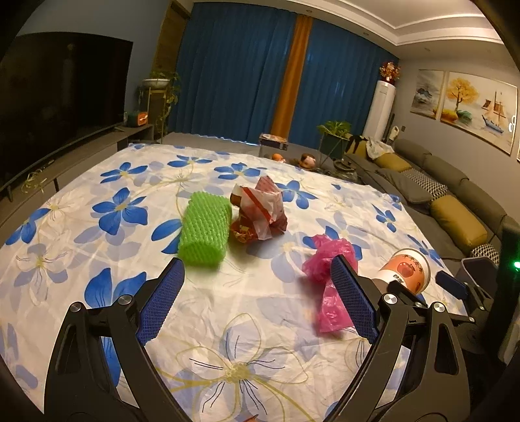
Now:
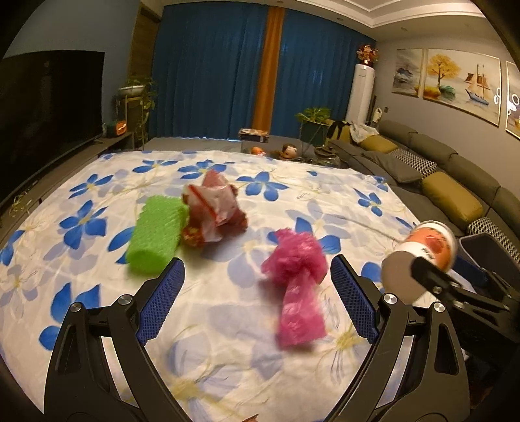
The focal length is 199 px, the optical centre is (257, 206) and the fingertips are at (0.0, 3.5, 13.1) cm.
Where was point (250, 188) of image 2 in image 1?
[284, 194]
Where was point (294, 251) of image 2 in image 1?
[336, 253]
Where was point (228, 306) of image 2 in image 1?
[274, 297]
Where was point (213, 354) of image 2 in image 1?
[263, 339]
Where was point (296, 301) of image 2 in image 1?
[333, 295]
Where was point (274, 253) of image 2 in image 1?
[316, 254]
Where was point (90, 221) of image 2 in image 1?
[128, 209]
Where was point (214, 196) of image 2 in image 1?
[268, 200]
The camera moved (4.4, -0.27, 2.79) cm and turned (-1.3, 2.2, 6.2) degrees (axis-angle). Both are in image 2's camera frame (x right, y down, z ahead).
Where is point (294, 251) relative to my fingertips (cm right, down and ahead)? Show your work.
Same point in image 1: (336, 253)
Lens distortion: too large to triangulate
Depth by eye ≈ 15.8 cm
Right of the camera ≈ 3.1 cm
Down from the camera ≈ 3.7 cm
From the fingertips = (right, down, depth) - fingertips = (3.1, 3.7, 15.8) - (0.0, 3.5, 13.1) = (3.1, 0.2, 2.7) cm
Would closing now pinch that exact spot? no
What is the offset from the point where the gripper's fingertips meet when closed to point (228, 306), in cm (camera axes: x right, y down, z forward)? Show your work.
Same point in image 1: (274, 297)
Lens distortion: too large to triangulate
Depth by eye ≈ 15.6 cm
Right of the camera ≈ -2.5 cm
Down from the camera ≈ 8.7 cm
From the fingertips = (right, down, depth) - fingertips = (-2.5, 8.7, 15.6) - (0.0, 3.5, 13.1) = (-2.5, 5.2, 2.5) cm
Would closing now pinch that exact spot? no
